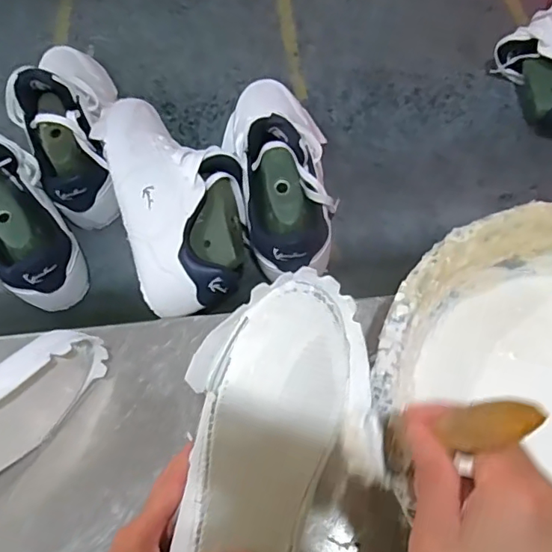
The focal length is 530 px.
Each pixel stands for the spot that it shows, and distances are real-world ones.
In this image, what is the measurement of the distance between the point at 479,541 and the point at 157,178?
1.389 ft

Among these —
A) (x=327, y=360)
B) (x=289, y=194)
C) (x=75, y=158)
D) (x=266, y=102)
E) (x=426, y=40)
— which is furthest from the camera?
(x=426, y=40)

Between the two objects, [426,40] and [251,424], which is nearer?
[251,424]

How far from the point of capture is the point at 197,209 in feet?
1.677

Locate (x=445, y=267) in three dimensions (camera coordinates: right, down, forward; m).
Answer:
(0.136, -0.007, 0.425)

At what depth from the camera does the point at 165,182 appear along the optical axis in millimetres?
526

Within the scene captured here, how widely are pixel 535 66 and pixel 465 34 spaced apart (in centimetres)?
12.2

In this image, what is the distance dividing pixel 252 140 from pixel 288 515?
32.8 cm

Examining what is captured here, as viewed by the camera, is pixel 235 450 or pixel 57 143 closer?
pixel 235 450

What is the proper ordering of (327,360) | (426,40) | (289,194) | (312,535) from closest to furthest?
(327,360)
(312,535)
(289,194)
(426,40)

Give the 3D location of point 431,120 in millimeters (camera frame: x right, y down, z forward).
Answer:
(192, -193, 655)

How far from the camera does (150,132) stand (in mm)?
569

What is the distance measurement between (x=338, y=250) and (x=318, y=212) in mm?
71

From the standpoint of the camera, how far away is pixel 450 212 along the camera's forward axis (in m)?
0.580

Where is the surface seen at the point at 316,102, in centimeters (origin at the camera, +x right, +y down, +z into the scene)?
(5.2, -22.2, 67.5)

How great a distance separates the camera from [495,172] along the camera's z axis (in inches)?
23.97

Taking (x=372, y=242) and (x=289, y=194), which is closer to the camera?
(x=289, y=194)

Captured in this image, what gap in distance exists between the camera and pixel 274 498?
327 millimetres

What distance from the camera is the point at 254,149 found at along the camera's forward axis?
51.4cm

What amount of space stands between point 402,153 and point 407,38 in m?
0.193

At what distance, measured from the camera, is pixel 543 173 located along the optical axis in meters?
0.606

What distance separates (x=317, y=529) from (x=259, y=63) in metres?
0.573

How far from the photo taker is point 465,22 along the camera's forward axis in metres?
0.722
